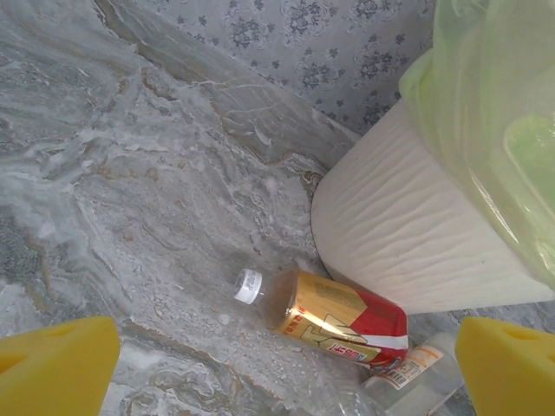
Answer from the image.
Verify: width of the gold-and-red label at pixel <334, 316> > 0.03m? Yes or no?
Yes.
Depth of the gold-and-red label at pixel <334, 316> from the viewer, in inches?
About 12in.
